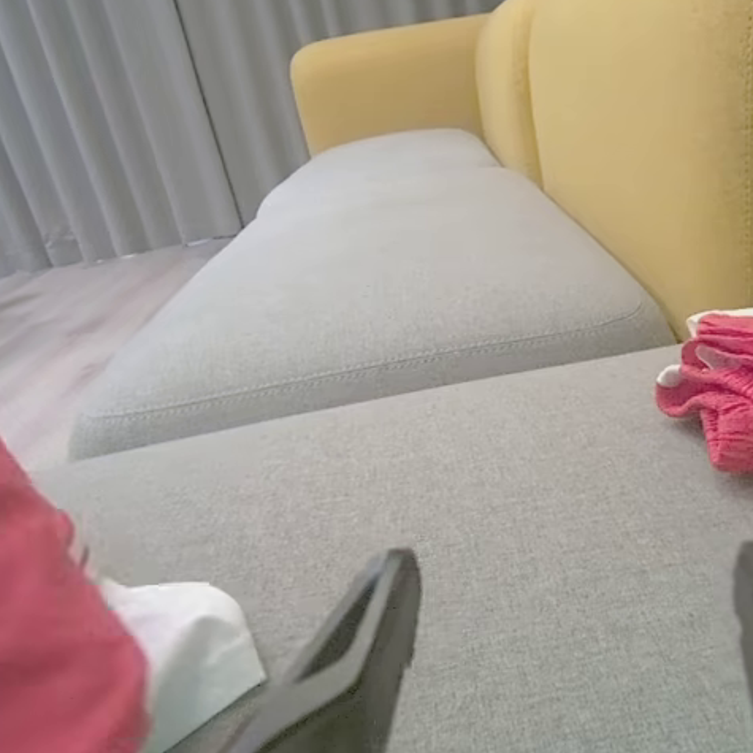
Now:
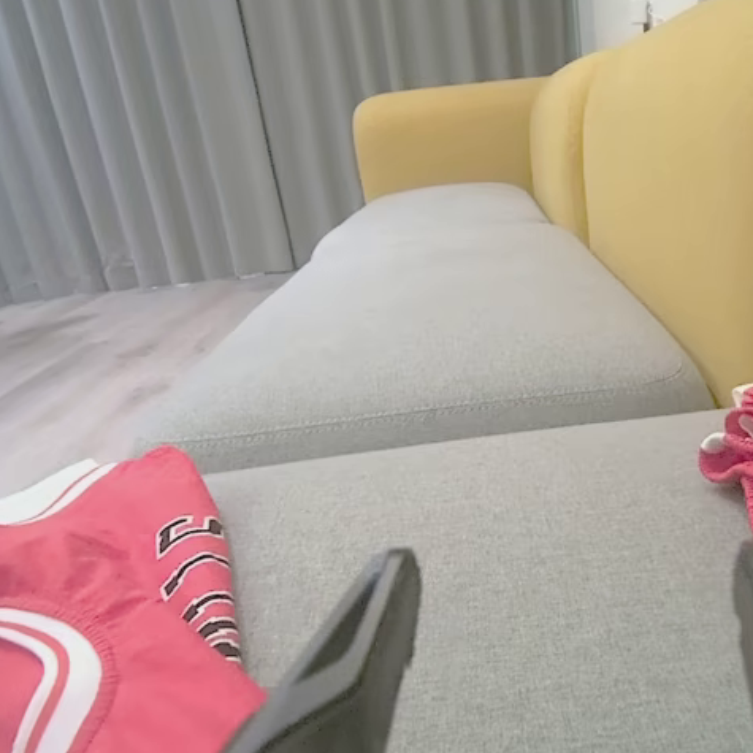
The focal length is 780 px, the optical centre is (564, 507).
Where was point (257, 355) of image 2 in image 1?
[198, 319]
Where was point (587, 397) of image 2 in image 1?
[544, 341]
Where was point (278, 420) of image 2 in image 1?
[223, 386]
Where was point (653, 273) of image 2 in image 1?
[608, 210]
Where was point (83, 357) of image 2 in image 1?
[29, 337]
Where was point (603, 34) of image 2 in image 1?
out of view
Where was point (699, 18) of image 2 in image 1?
out of view
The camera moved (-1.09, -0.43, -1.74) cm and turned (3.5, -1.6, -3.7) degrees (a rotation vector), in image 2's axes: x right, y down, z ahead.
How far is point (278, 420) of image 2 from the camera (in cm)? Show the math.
Same point in image 1: (223, 386)
Lens distortion: small
Without the rotation = (223, 386) rotated by (-3.5, 1.6, 3.7) degrees = (258, 415)
Shift in x = 258 - 278 = -20 px
Pixels from centre = 258 - 564 = -306 px
Depth = (focal length * move right - pixels from centre * move ahead) / shift = (780 * (-1.09) - (-306) * (-1.74)) / (-20) = (-850.2 - 532.44) / (-20) = -1382.64 / (-20) = 69.1 cm
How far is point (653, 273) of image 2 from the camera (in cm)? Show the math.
Same point in image 1: (608, 210)
Lens distortion: small
Without the rotation = (608, 210) rotated by (-3.5, 1.6, 3.7) degrees = (646, 267)
Shift in x = 646 - 653 = -7 px, too small to triangulate
Depth by eye: about 102.2 cm
